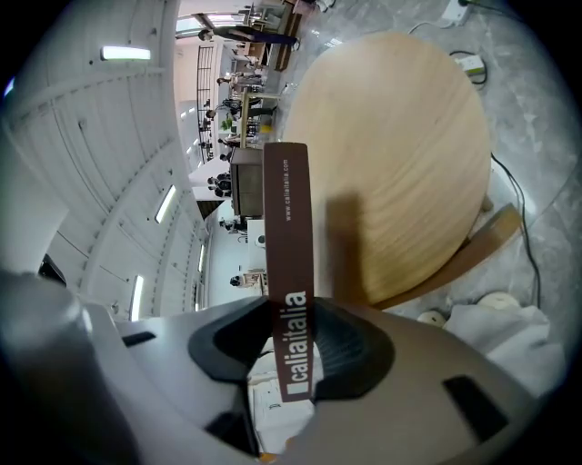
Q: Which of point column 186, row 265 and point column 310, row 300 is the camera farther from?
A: Of point column 186, row 265 and point column 310, row 300, the more remote from the camera is point column 186, row 265.
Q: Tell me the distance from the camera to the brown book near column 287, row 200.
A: The distance between the lens and the brown book near column 287, row 200 is 0.1 m.
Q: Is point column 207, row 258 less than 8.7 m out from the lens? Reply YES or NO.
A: YES.
